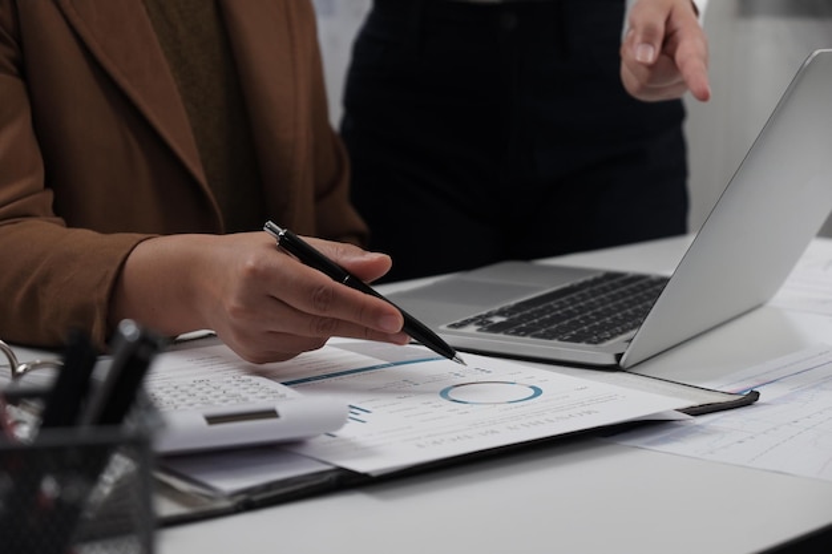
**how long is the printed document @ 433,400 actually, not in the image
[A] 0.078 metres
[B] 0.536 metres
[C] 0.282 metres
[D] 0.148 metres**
C

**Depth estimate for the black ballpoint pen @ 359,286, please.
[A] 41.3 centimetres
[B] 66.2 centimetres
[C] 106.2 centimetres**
C

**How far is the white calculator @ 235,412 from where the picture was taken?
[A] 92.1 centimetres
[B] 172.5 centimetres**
A

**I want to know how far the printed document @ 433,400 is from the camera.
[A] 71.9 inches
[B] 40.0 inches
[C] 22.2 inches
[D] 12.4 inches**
B

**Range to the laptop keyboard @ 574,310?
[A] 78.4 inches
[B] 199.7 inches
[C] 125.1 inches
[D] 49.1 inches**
D

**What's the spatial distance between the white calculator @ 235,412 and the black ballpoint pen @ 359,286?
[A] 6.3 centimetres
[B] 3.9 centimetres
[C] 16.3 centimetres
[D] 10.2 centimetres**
C

